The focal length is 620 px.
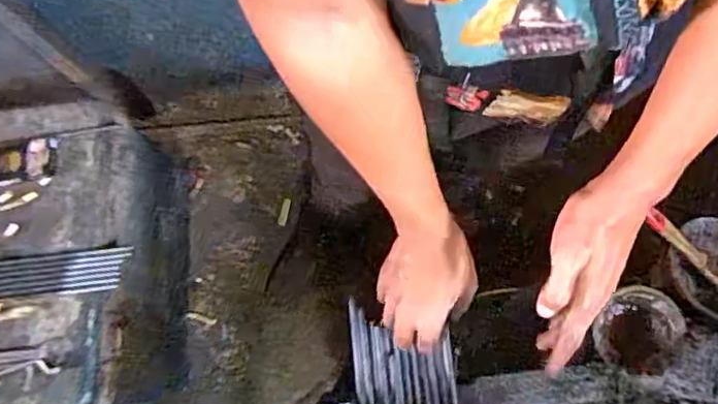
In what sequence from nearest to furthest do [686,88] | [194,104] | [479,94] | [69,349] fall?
[686,88], [479,94], [69,349], [194,104]

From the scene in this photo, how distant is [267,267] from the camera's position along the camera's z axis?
139.6 cm

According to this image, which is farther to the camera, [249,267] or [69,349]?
[249,267]

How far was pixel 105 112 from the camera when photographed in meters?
1.08

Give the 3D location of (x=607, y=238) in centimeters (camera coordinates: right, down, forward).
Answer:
(17.9, 2.6, 43.3)

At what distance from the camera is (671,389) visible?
570 millimetres

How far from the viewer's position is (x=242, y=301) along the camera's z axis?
1.37 metres

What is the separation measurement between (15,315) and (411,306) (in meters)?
0.73

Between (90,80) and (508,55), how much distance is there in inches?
35.36

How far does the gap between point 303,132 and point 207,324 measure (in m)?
0.45

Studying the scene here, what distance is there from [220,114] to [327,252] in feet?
1.24

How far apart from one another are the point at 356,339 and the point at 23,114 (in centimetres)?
74.6

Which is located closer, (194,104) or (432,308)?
(432,308)

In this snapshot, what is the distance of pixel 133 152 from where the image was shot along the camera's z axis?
1136 millimetres

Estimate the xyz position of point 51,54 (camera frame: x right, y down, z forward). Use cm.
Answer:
(-48.8, -24.1, 105.5)

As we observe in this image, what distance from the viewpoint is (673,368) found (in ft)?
1.90

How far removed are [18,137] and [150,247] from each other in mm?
277

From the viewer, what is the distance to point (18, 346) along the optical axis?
101.2cm

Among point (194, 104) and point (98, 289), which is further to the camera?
point (194, 104)

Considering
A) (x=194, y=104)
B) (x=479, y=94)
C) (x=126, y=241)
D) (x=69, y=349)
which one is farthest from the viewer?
(x=194, y=104)

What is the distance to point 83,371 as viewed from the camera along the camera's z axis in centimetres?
98.1

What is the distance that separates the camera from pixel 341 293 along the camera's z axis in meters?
1.40

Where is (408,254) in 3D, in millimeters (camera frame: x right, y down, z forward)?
(45, 45, 550)
